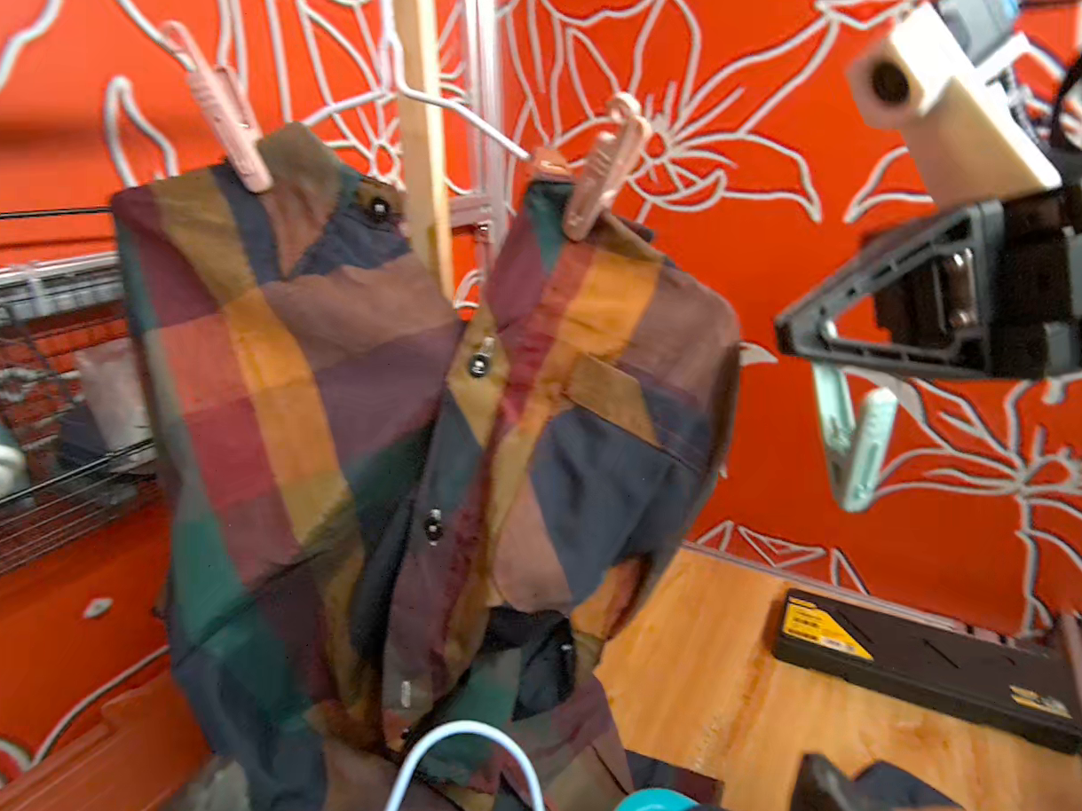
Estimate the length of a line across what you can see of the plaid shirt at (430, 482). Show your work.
True size ≈ 28.9 cm
Edges: (168, 494), (718, 470)
Apparent size = sqrt((718 - 168)^2 + (494 - 470)^2) = 551 px
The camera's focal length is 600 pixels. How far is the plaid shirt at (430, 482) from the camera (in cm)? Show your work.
Distance from the camera = focal length * true size / apparent size = 600 * 28.9 / 551 = 31.5 cm
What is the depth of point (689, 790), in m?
0.489
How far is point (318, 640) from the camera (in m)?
0.404
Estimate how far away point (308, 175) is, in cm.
32.5
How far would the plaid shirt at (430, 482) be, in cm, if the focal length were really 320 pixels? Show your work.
Distance from the camera = focal length * true size / apparent size = 320 * 28.9 / 551 = 16.8 cm
